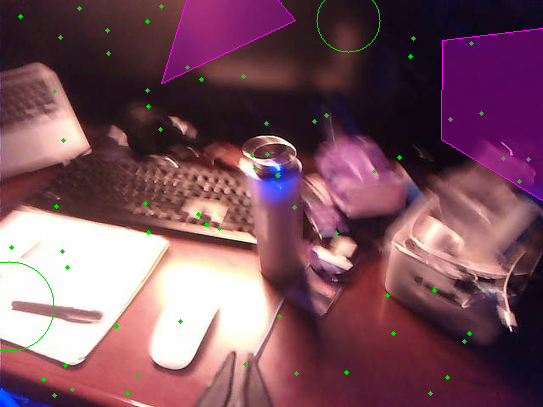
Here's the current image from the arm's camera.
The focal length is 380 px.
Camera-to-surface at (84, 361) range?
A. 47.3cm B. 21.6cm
A. 47.3cm
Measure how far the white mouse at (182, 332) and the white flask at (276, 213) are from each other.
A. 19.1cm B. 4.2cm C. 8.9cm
A. 19.1cm
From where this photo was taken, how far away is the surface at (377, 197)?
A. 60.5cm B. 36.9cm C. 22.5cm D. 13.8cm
A. 60.5cm
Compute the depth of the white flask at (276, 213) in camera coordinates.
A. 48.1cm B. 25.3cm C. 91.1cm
A. 48.1cm
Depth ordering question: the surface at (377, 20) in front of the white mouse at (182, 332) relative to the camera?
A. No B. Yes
A. No
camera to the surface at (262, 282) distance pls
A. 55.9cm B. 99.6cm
A. 55.9cm
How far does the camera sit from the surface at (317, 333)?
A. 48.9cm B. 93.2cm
A. 48.9cm
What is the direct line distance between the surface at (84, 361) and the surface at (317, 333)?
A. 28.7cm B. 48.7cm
A. 28.7cm
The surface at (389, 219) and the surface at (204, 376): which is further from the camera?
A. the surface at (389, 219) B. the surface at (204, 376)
A. the surface at (389, 219)
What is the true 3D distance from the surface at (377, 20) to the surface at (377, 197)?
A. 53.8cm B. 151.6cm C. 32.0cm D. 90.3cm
C. 32.0cm
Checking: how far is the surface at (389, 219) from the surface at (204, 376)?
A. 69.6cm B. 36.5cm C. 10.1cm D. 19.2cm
B. 36.5cm
